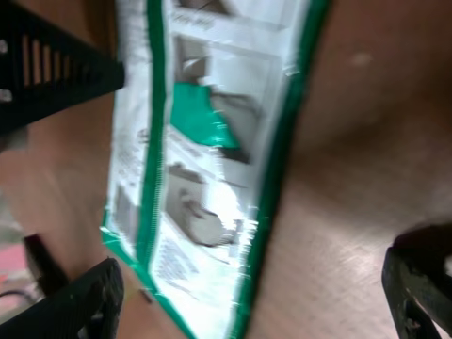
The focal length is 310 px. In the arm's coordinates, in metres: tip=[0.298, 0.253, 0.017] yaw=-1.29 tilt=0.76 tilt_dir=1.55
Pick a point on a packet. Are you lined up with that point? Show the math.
Packet: at (215, 55)
Where the gripper would land if it went straight down: (304, 244)
Error right in the picture ≈ -0.042 m
Error up in the picture ≈ 0.072 m
Picture right, in the arm's axes = (cos(yaw), sin(yaw)) = (cos(-1.29), sin(-1.29)) = (0.277, -0.961)
Picture up, in the arm's axes = (-sin(yaw), cos(yaw)) = (0.961, 0.277)
Move = error right × picture right + error up × picture up = -0.042 × (0.277, -0.961) + 0.072 × (0.961, 0.277) = (0.058, 0.060) m
Target = tip + move = (0.298, 0.253) + (0.058, 0.060) = (0.356, 0.313) m
Length of the move = √(0.058² + 0.060²) = 0.083 m
Lined up (within 0.02 m)? 0.083 ≥ 0.02, so no
